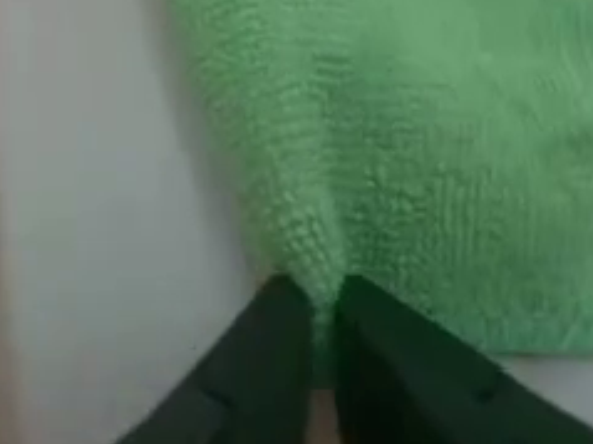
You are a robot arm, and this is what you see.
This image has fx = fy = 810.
closer one (the spot at 405,313, the spot at 264,105): The spot at 405,313.
3D distance between the spot at 234,224 and the spot at 328,189: 0.6 inches.
the spot at 93,380 observed depth: 4.4 inches.
